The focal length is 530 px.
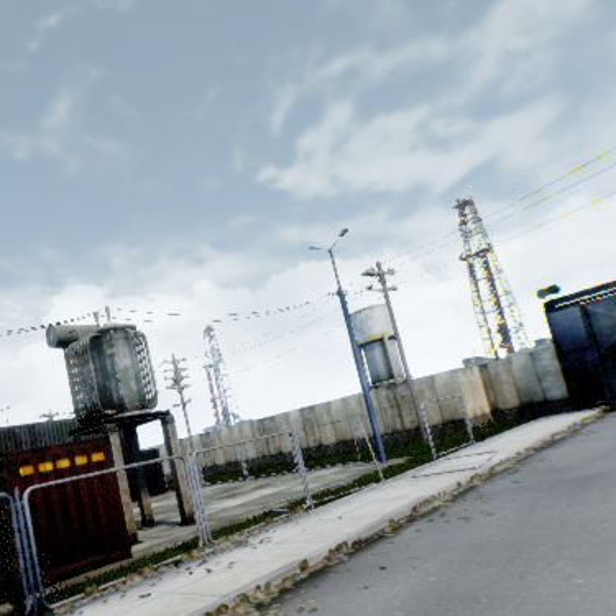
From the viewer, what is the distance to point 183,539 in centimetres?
1269

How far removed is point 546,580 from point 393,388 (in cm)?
2670

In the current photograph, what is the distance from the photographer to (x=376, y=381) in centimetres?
5364

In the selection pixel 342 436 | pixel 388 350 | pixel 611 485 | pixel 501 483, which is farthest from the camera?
pixel 388 350

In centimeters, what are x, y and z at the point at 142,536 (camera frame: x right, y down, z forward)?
(-508, 705, 1469)

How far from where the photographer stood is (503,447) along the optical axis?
19.5 meters

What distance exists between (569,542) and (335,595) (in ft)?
11.0

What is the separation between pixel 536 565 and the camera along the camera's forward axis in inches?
272

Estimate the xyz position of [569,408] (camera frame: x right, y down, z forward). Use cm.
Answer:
(1375, 578, 3054)

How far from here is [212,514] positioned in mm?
16488

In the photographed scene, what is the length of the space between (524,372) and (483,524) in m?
24.1

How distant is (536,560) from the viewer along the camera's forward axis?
709 centimetres

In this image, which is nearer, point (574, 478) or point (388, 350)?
point (574, 478)

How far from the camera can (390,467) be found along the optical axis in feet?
67.5

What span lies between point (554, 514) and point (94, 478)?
946 centimetres

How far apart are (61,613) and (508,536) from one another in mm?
7267

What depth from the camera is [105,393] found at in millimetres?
15302

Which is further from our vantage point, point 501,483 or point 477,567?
point 501,483

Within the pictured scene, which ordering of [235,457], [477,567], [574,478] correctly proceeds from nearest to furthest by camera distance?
[477,567] < [574,478] < [235,457]

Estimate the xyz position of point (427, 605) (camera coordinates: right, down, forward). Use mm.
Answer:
(1397, 3560, 6085)

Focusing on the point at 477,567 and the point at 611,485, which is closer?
the point at 477,567

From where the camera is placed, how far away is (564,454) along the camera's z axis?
16.4 m

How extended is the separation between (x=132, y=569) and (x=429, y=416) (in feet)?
78.4
